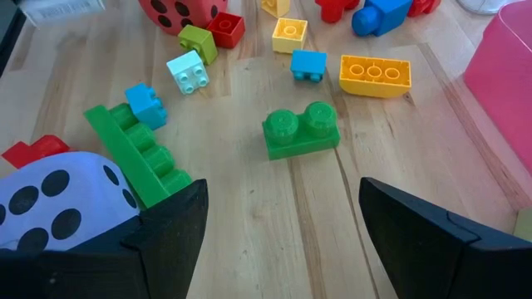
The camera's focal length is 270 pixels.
From the camera's spot, on which side of the green brick near x=301, y=131 should I tell someone to look for the purple die near x=57, y=203, right or left? -> Left.
If the photo is cropped starting at the lower edge, would the purple die near x=57, y=203 be removed before the green brick near x=301, y=131? -> Yes.
If the image were mirrored left-to-right, which side would the green brick near x=301, y=131 be on relative to the purple die near x=57, y=203, right or left? -> Left.
